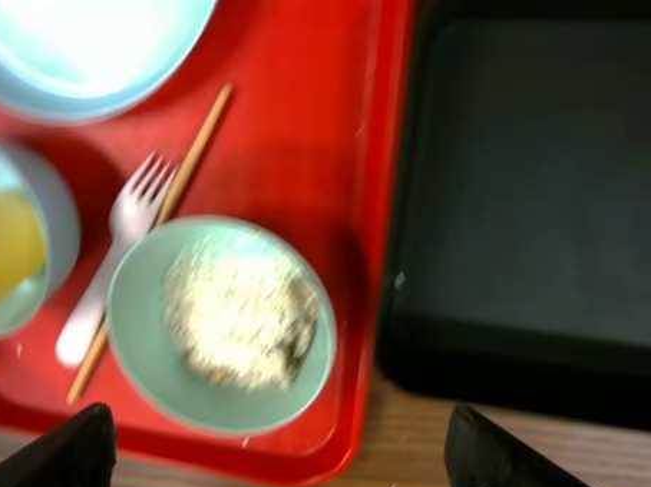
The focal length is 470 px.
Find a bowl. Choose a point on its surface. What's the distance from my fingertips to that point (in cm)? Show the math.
Where the fingertips would meet: at (278, 427), depth ≈ 9.5 cm
Bowl: at (224, 410), depth ≈ 26.8 cm
Ahead = object depth - fingertip depth = 26.8 - 9.5 = 17.3 cm
Right of the fingertips ≈ -3.2 cm
Down from the fingertips ≈ 5.4 cm
Straight-line distance = sqrt(ahead^2 + right^2 + down^2) = sqrt(17.3^2 + (-3.2)^2 + 5.4^2) = 18.4 cm
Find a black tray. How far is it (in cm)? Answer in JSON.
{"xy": [562, 291], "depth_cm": 23.6}
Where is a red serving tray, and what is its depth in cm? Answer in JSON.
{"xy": [310, 55], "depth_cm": 22.7}
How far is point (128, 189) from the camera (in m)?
0.261
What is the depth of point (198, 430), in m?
0.315
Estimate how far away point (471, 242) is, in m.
0.239
